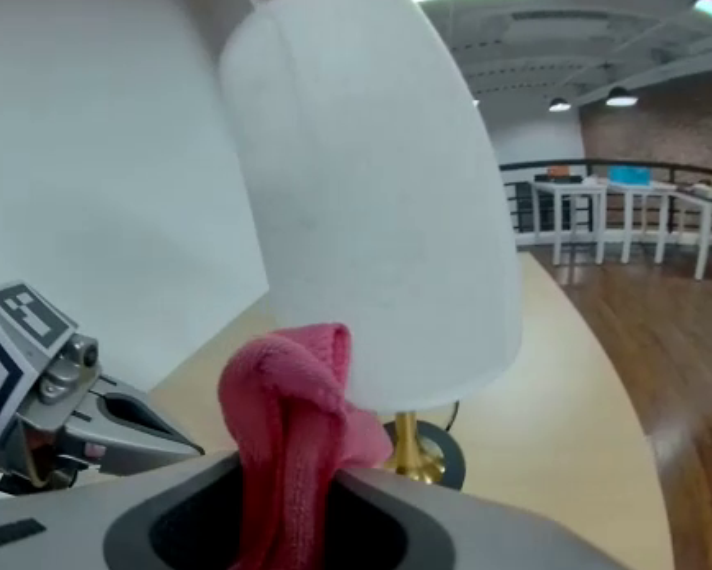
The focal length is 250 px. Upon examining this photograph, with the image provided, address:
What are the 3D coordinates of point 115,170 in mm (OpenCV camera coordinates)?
(-654, -382, 486)

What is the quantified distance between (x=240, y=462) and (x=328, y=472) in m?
0.04

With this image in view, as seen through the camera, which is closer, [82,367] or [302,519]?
[302,519]

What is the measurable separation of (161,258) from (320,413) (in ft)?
2.57

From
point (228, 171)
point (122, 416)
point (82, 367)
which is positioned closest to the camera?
point (82, 367)

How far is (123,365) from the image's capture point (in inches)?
17.00

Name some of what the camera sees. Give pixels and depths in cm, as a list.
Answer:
- pink cloth [282,457]: 6.9 cm

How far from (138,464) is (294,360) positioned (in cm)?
13.6

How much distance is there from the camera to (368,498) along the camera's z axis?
2.38 inches

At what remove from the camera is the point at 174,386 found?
494 mm

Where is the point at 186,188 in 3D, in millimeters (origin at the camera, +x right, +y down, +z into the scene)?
(-565, -370, 725)

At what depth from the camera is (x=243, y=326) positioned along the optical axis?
772 millimetres

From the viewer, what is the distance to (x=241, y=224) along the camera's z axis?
3.182 feet

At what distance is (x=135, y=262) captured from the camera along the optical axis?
521 millimetres

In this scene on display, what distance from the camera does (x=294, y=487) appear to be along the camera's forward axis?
0.07 metres

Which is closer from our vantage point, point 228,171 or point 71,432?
point 71,432

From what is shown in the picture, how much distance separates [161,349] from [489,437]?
78.4 centimetres

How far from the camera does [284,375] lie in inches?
3.10
